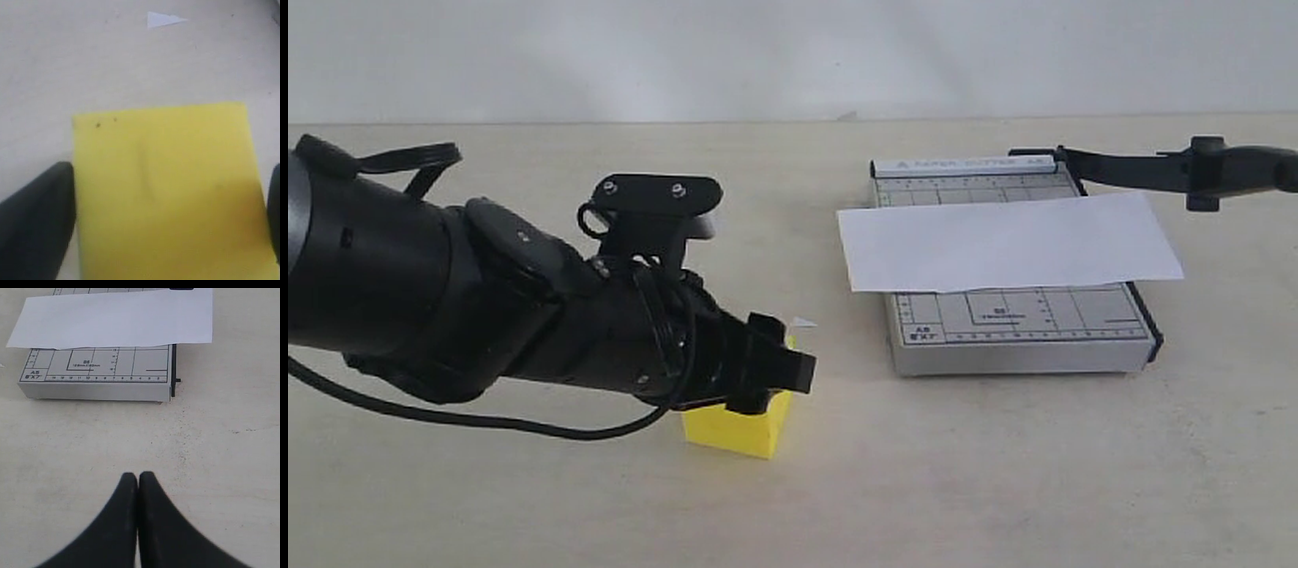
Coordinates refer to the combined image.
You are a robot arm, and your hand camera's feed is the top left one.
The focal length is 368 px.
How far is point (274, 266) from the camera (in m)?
0.11
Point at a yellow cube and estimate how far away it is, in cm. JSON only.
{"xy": [167, 195], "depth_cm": 11.5}
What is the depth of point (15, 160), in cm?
16.3
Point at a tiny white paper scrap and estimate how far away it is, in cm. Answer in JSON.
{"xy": [164, 20], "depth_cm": 19.7}
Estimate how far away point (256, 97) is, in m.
0.19
